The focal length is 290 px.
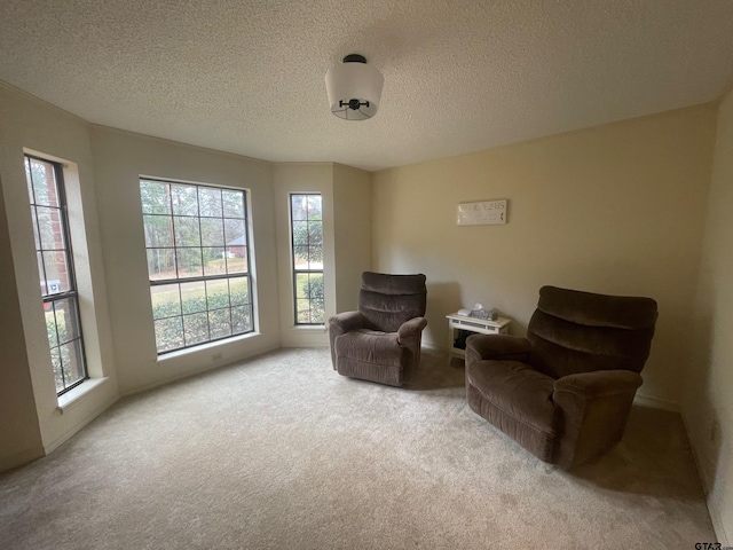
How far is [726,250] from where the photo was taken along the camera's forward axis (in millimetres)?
1676

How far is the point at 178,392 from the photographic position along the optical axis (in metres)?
2.67

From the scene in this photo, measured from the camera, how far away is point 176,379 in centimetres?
291

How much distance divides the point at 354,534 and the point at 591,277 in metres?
2.68

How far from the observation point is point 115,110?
209 centimetres

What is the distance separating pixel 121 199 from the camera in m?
2.53

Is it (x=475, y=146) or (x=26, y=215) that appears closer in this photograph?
(x=26, y=215)

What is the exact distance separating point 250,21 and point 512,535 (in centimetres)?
263

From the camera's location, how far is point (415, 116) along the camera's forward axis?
2.21 meters

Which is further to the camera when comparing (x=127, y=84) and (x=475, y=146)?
(x=475, y=146)

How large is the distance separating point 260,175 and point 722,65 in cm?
369

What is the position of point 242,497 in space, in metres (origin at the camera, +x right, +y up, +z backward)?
(-0.68, -1.22, -1.58)

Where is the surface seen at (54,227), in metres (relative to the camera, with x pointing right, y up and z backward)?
(-2.38, 0.36, -2.20)

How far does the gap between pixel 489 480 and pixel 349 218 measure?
3022 mm

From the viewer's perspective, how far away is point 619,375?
1.72 meters

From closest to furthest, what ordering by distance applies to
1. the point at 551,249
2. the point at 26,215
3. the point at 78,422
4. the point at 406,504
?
the point at 406,504
the point at 26,215
the point at 78,422
the point at 551,249

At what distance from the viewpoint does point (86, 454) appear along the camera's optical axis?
1.91 m

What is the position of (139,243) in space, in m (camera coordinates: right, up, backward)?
(-2.09, 0.29, -2.64)

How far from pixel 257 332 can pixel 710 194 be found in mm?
4290

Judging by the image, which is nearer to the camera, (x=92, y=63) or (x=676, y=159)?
(x=92, y=63)

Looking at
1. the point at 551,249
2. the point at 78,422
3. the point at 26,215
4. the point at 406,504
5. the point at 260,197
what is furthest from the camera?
the point at 260,197

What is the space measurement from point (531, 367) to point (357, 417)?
1.44m

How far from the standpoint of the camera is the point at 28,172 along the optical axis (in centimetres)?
201
